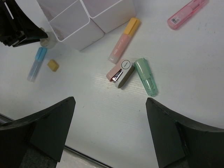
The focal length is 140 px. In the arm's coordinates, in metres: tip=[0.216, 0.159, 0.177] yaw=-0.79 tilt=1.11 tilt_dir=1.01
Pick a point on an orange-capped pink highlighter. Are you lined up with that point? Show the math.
Orange-capped pink highlighter: pixel (124, 39)
Going straight down, the gripper lands at: (144, 104)
Error right in the image ~ -0.037 m
Error up in the image ~ 0.148 m
Image right, in the arm's axes = (cos(yaw), sin(yaw)) = (cos(-0.79), sin(-0.79)) = (0.704, -0.710)
Image up, in the arm's axes = (-sin(yaw), cos(yaw)) = (0.710, 0.704)
Move = error right * image right + error up * image up = -0.037 * (0.704, -0.710) + 0.148 * (0.710, 0.704) = (0.079, 0.130) m
Goal = tip + move = (0.216, 0.159) + (0.079, 0.130) = (0.295, 0.289) m
Length of the move = sqrt(0.079**2 + 0.130**2) = 0.152 m
Lined up (within 0.02 m)? 0.152 >= 0.02, so no
